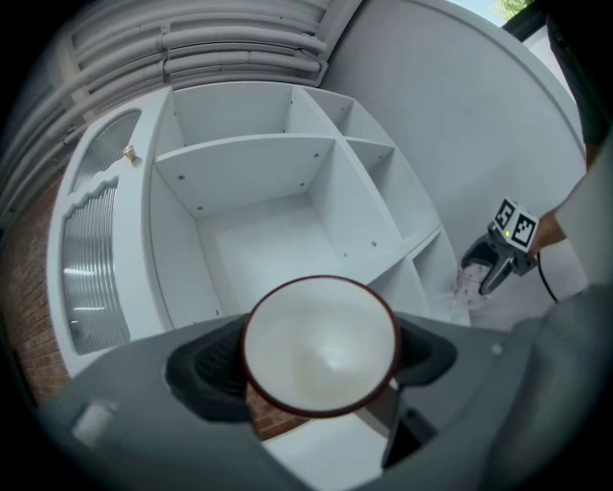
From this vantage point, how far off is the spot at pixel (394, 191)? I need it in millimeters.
around 530 mm

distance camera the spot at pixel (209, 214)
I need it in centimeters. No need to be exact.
around 38 cm

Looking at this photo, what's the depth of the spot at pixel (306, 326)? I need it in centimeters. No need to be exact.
around 9 cm

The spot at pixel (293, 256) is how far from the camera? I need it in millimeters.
around 462 mm

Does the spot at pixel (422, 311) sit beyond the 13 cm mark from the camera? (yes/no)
yes

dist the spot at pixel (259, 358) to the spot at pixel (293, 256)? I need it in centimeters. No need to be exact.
around 40 cm

